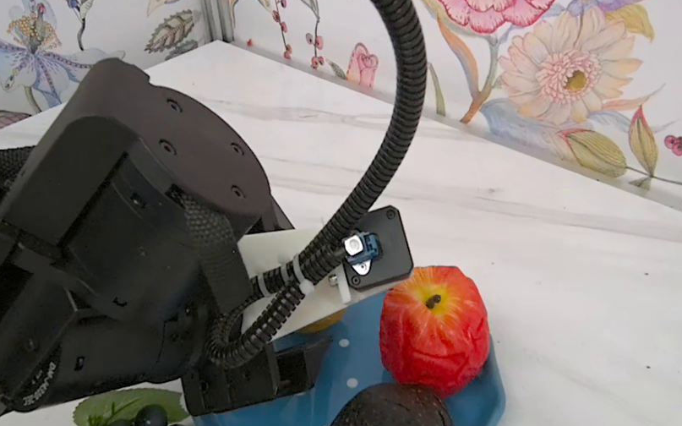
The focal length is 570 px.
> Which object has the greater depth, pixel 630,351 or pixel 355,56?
I'd go with pixel 355,56.
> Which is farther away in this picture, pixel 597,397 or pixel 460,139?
Farther: pixel 460,139
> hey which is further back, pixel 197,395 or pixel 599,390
It's pixel 599,390.
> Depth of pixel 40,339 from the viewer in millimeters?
The camera is 192 mm from pixel 40,339.
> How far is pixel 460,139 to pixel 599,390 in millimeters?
I'd say 314 mm.
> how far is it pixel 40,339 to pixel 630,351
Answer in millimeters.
Best guess: 368 mm.
